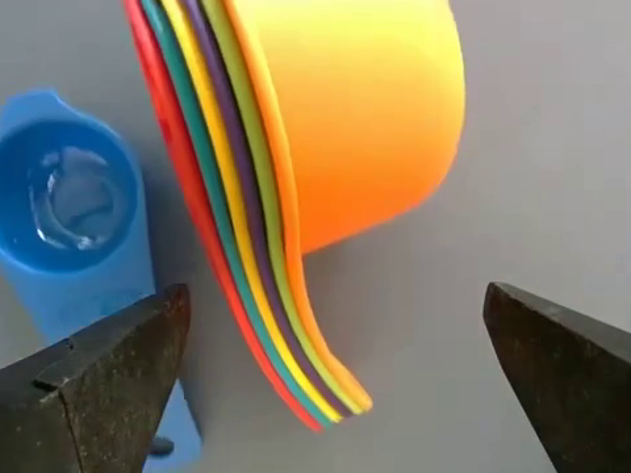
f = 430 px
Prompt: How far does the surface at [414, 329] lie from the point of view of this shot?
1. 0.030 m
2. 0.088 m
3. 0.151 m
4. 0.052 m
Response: 3

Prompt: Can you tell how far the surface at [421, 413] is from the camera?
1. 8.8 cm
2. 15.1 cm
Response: 2

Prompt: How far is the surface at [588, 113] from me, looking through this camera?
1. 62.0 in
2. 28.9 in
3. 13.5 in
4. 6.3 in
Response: 4

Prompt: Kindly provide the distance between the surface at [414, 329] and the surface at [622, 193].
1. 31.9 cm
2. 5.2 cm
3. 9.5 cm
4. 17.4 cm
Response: 3

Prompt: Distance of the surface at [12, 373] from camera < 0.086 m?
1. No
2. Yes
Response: 2

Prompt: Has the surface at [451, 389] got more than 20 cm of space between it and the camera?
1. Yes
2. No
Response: 2

